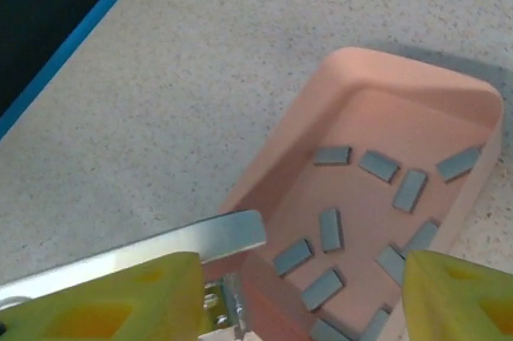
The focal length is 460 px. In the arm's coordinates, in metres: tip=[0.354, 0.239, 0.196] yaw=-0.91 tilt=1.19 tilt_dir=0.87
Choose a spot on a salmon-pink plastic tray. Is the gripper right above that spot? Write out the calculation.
Salmon-pink plastic tray: at (412, 111)
Where the gripper would land: below the image
Gap right in the image ≈ -0.001 m
Gap up in the image ≈ 0.164 m
Image right, in the arm's axes = (cos(yaw), sin(yaw)) = (cos(-0.91), sin(-0.91)) = (0.614, -0.790)
Image up, in the arm's axes = (-sin(yaw), cos(yaw)) = (0.790, 0.614)
Move = gap right · image right + gap up · image up = -0.001 · (0.614, -0.790) + 0.164 · (0.790, 0.614) = (0.129, 0.101) m
New position = tip + move = (0.354, 0.239) + (0.129, 0.101) = (0.483, 0.340) m
Distance to move = √(0.129² + 0.101²) = 0.164 m
Lined up (within 0.02 m)? 0.164 ≥ 0.02, so no
